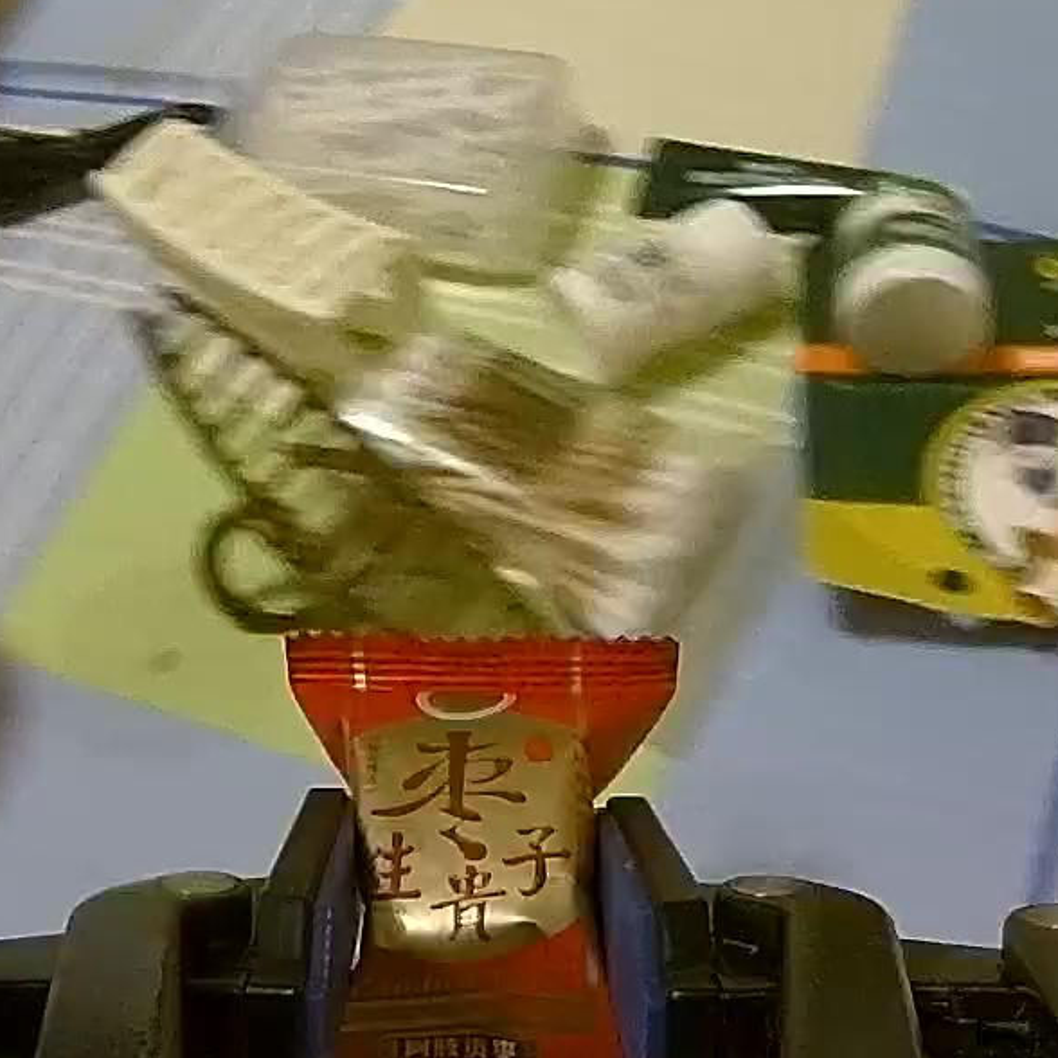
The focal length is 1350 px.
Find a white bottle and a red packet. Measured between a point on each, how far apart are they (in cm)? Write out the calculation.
White bottle: pixel (663, 288), depth ~ 28.8 cm
Red packet: pixel (474, 758), depth ~ 13.9 cm
Offset in the image plane ~ 8.4 cm
Depth offset = 28.8 - 13.9 = 14.9 cm
Distance = sqrt(offset in the image plane**2 + depth offset**2) = sqrt(8.4**2 + 14.9**2) = 17.1 cm
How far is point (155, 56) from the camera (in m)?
0.401
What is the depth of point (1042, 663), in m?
0.250
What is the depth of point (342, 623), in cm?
27.9
